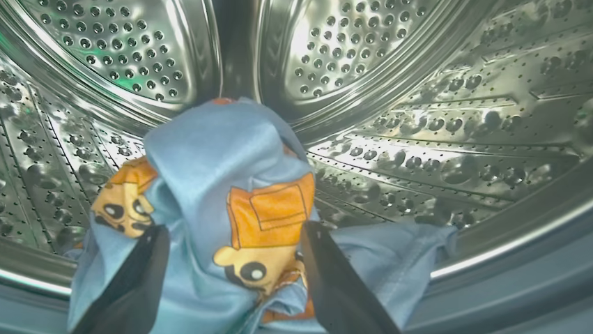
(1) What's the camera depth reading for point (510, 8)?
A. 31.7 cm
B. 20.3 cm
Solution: A
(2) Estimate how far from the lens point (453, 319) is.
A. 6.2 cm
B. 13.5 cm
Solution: B
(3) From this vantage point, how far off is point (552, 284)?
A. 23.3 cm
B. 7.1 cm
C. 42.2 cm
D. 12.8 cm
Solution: D
